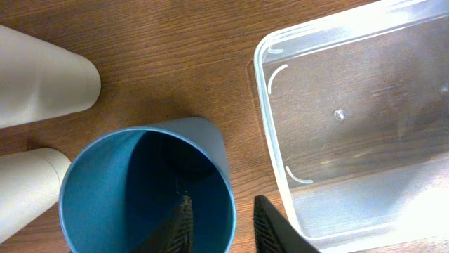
Query: If this photo were rotated a quarter turn clockwise, which part would the container seen at (353, 66) end up in, top or bottom?
(A) top
(B) bottom
Result: (B)
Query: Seen from the camera, would moving rightward make the gripper's sideways miss of the blue cup seen at (108, 209) worse?
(A) no
(B) yes
Result: (B)
Query: Assuming x increases rightward, does the blue cup seen at (108, 209) have a larger x-coordinate than the image's centre pixel?
(A) yes
(B) no
Result: (B)
